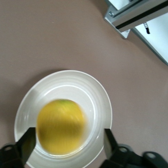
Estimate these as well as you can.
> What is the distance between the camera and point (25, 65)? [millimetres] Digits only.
237
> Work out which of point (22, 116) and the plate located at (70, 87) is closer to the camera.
point (22, 116)
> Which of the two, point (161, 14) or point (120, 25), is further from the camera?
point (120, 25)
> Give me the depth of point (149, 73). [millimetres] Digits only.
403
